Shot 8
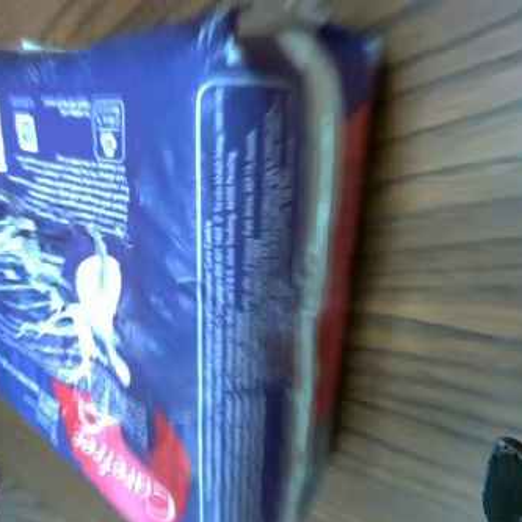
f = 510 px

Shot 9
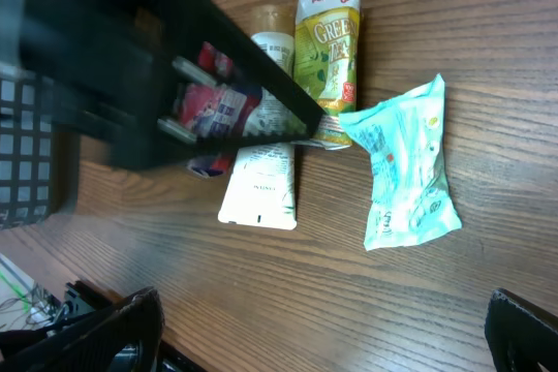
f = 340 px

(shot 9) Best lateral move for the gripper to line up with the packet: right.
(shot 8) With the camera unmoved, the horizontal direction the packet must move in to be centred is right.
